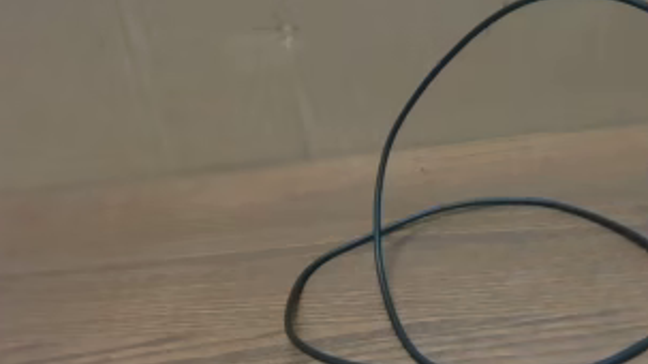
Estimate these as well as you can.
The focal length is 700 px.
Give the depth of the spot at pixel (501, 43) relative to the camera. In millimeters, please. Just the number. 588
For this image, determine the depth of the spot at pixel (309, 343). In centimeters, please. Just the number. 41.7
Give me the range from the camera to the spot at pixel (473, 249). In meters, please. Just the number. 0.466
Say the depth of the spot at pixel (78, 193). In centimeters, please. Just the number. 71.3
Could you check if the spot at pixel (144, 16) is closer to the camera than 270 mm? No.
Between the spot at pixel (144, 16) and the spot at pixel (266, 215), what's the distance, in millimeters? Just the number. 223
